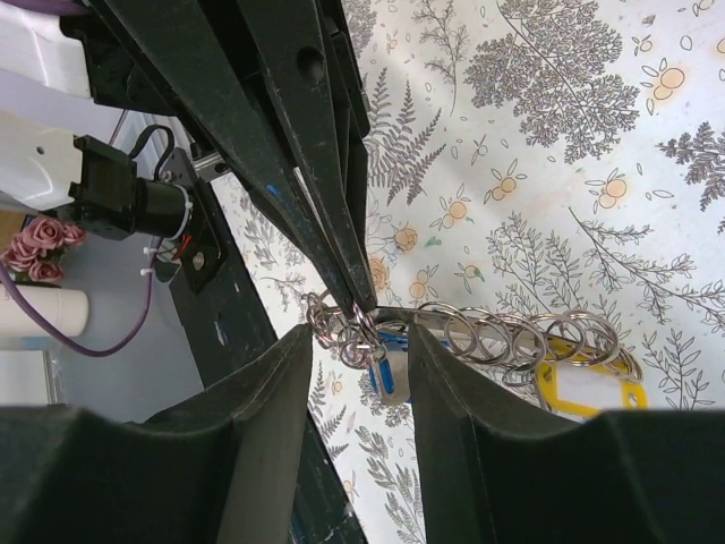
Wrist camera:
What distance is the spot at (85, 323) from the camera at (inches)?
28.2 in
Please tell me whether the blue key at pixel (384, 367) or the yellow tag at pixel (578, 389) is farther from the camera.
the yellow tag
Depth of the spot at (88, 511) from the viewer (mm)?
36 mm
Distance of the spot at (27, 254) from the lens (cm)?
74.4 cm
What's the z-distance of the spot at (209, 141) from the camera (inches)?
7.2 in
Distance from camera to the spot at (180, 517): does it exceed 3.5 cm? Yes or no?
yes
